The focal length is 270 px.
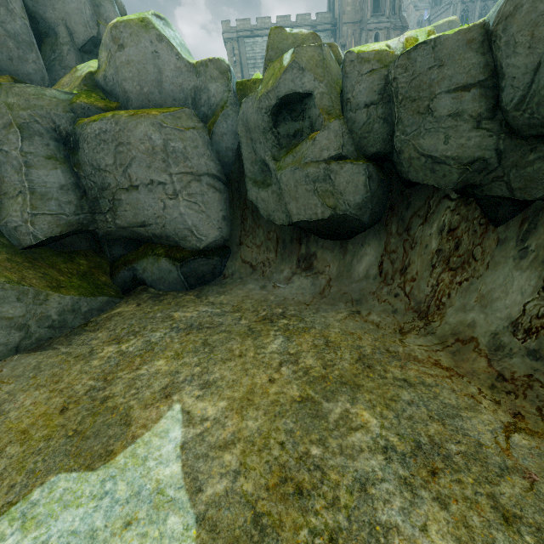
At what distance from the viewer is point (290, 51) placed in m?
7.05

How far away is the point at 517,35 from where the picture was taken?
4.07 meters

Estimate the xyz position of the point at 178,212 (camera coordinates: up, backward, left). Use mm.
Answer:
(2001, -9211, 3152)

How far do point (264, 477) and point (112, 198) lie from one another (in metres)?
9.48

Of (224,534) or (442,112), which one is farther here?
(442,112)

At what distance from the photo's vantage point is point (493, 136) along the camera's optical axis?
501cm

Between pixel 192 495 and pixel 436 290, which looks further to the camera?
pixel 436 290

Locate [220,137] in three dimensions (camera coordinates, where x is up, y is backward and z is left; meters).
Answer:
(4.93, -9.95, 1.88)

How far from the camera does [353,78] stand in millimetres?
6719

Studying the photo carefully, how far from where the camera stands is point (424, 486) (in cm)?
367

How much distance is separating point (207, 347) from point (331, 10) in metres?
57.1

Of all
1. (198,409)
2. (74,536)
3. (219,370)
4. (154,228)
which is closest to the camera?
(74,536)

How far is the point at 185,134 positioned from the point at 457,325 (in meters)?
9.30

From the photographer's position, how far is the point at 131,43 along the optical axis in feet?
28.0

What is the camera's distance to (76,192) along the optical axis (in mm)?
8961

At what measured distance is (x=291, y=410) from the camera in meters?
4.93

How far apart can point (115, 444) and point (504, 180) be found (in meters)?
8.53

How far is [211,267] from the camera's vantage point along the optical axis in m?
10.3

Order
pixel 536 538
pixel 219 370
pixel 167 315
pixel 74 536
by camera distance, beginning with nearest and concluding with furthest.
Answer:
pixel 536 538 < pixel 74 536 < pixel 219 370 < pixel 167 315

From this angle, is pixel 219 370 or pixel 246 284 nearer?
pixel 219 370

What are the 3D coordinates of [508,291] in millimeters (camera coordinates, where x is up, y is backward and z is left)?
(-389, -5539, -4821)

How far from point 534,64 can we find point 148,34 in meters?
10.2

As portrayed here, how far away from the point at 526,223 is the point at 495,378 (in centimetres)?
315
